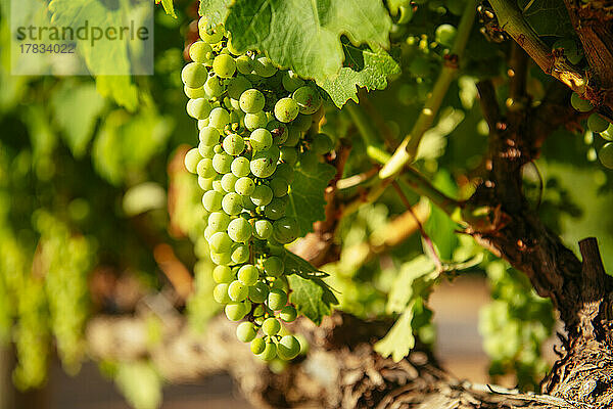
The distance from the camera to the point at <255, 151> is 18 inches.
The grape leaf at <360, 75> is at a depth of 18 inches.
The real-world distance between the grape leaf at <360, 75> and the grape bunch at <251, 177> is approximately 3 inches.
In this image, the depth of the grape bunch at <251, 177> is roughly 18 inches.
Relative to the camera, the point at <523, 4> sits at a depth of 18 inches.
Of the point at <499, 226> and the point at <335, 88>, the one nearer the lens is the point at <335, 88>.
